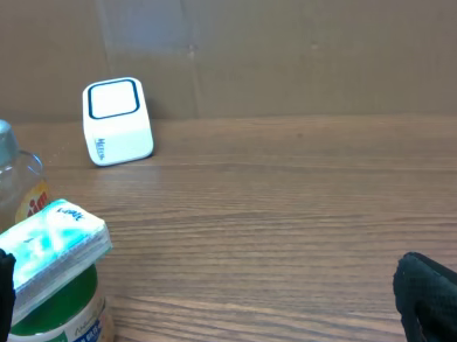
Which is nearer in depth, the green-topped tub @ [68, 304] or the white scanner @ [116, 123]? Looking at the green-topped tub @ [68, 304] and the white scanner @ [116, 123], the camera sits closer to the green-topped tub.
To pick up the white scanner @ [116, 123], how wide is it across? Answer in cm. The span of the white scanner @ [116, 123] from edge to edge is 8.8 centimeters.
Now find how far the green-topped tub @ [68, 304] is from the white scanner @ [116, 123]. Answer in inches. The 3D distance between the white scanner @ [116, 123] and the green-topped tub @ [68, 304] comes to 12.5 inches.
